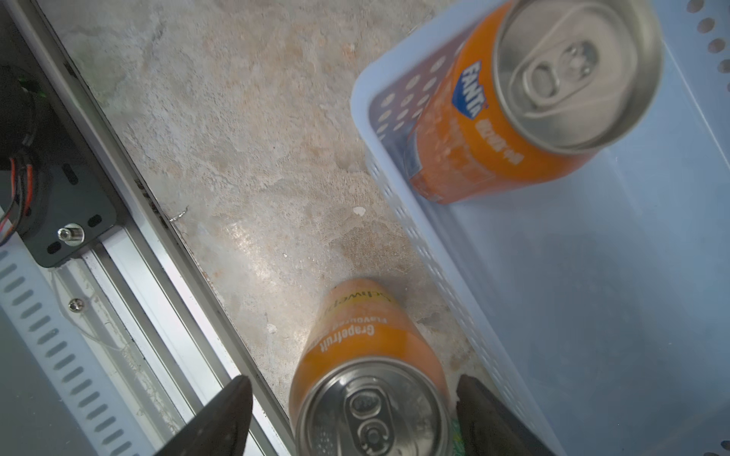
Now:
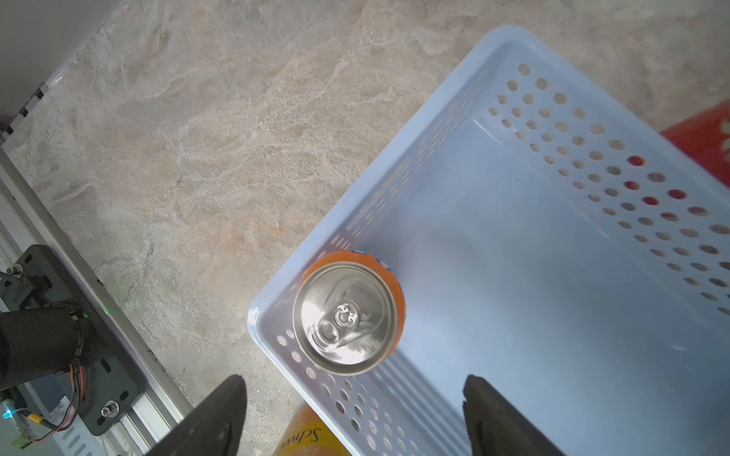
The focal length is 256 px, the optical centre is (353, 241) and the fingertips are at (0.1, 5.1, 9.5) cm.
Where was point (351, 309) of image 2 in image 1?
[586, 57]
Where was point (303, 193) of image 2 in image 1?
[395, 14]
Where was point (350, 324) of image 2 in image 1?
[583, 78]
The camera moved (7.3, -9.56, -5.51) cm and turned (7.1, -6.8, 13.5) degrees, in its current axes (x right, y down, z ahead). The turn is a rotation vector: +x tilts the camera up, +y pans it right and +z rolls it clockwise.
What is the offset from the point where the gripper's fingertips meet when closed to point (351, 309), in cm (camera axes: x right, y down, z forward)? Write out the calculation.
Match in image 1: (586, 57)
Lens distortion: small
Without the rotation = (586, 57) rotated by (-7.1, 6.8, -13.5) degrees = (572, 33)
Parallax in y = 33 − 309 = -276 px
Pixels from centre = 33 − 241 = -208 px
Depth = (focal length × move down − pixels from centre × move ahead) / parallax = (256 × (-9.56) − (-208) × (-5.51)) / (-276) = (-2447.36 − 1146.08) / (-276) = -3593.44 / (-276) = 13.0 cm
Right of the camera ≈ -0.1 cm
Down from the camera ≈ 3.2 cm
Offset = (right, down, depth) − fingertips = (-0.1, 3.2, 13.0) − (0.1, 5.1, 9.5) = (-0.2, -1.9, 3.5) cm
If I closed now, would that point be between the fingertips? no
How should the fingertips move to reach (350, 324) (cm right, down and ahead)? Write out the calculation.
Match in image 1: (583, 78)
Lens distortion: small
Without the rotation = (583, 78) rotated by (-7.1, 6.8, -13.5) degrees = (577, 53)
Parallax in y = 53 − 324 = -271 px
Pixels from centre = 53 − 241 = -188 px
Depth = (focal length × move down − pixels from centre × move ahead) / parallax = (256 × (-9.56) − (-188) × (-5.51)) / (-271) = (-2447.36 − 1035.88) / (-271) = -3483.24 / (-271) = 12.9 cm
Right of the camera ≈ -0.1 cm
Down from the camera ≈ 3.9 cm
Offset = (right, down, depth) − fingertips = (-0.1, 3.9, 12.9) − (0.1, 5.1, 9.5) = (-0.2, -1.2, 3.4) cm
If I closed now, would that point be between the fingertips? no
